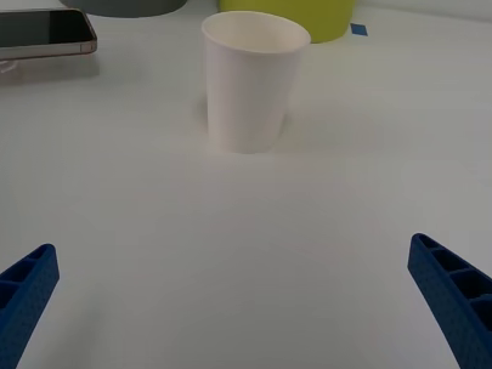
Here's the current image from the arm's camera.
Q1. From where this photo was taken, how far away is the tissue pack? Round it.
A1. No tissue pack in this image

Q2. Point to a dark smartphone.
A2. (11, 35)

